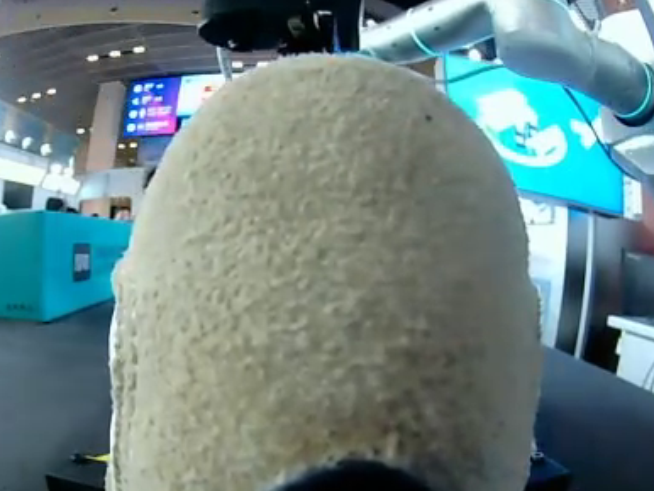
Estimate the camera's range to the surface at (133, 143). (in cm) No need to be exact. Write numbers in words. Five hundred five centimetres.
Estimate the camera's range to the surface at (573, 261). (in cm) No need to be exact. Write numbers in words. One hundred seventy centimetres.
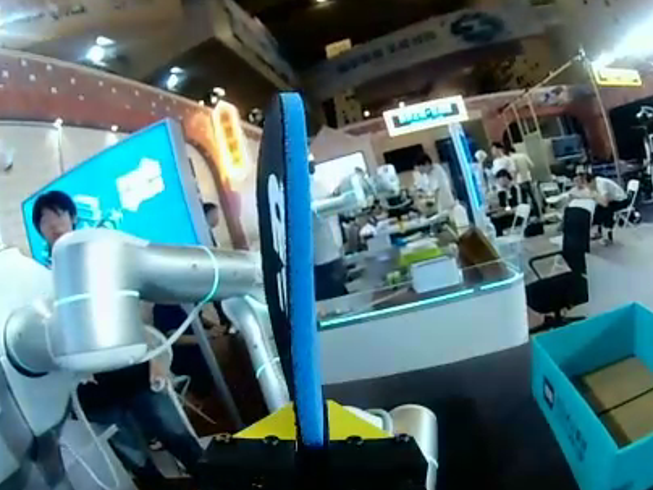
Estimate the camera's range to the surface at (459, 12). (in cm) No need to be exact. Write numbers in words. Five hundred four centimetres.
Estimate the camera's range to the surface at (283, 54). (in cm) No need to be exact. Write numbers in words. Six hundred fifteen centimetres.
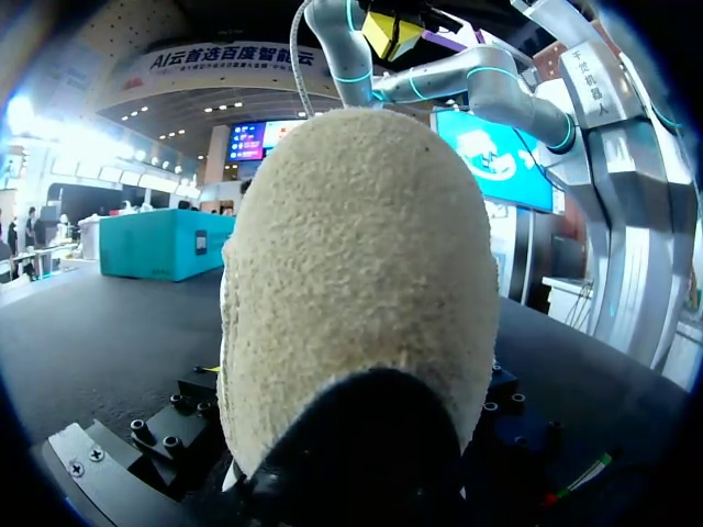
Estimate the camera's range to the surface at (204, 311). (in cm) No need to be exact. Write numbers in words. Twenty-five centimetres.
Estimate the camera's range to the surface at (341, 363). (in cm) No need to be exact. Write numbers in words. Five centimetres.
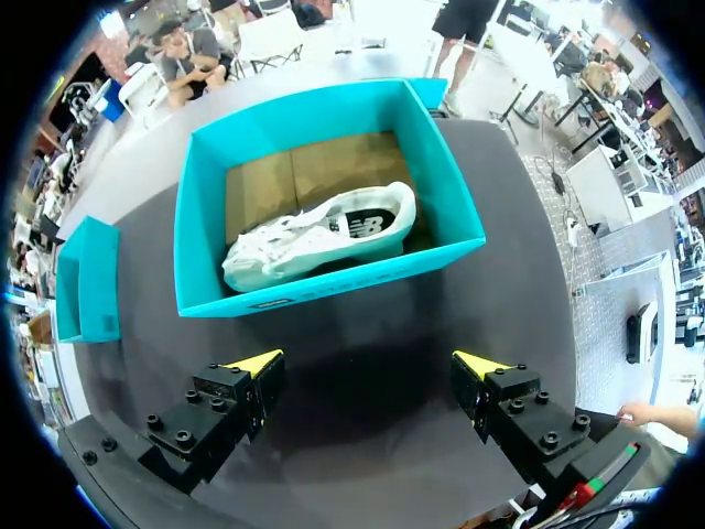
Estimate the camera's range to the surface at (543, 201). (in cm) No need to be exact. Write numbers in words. One hundred thirty-two centimetres.
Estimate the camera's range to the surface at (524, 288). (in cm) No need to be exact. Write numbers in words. Thirty-eight centimetres.
